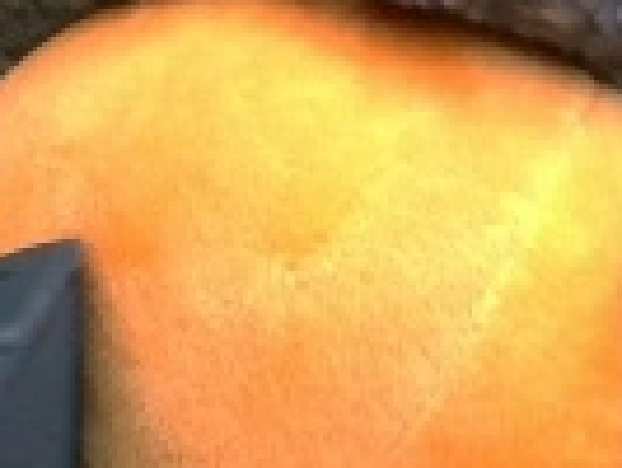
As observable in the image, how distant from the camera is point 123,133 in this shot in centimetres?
9.9

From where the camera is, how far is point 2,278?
88 millimetres

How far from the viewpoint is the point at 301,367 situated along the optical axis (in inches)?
3.46

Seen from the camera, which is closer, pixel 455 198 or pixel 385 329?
pixel 385 329

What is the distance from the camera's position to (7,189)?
0.10m

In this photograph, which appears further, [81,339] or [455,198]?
[455,198]

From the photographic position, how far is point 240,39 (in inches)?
4.09

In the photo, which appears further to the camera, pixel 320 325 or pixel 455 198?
pixel 455 198

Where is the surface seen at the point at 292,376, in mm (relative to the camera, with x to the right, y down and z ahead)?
(-2, 12, 88)

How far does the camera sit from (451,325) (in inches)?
3.47

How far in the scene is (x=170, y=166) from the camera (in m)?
0.10

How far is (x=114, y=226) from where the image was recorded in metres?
0.10

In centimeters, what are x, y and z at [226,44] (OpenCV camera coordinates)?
(-0.9, -1.9, 10.4)

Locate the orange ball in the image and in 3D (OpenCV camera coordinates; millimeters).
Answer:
(339, 460), at (2, 19, 86)

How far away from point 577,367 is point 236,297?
0.03 metres
